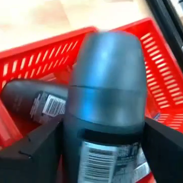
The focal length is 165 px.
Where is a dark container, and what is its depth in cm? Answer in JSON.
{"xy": [32, 103], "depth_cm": 13.5}
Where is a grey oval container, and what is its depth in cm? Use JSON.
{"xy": [105, 96], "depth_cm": 7.8}
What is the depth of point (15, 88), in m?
0.135
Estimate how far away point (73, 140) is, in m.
0.083
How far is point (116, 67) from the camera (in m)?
0.079
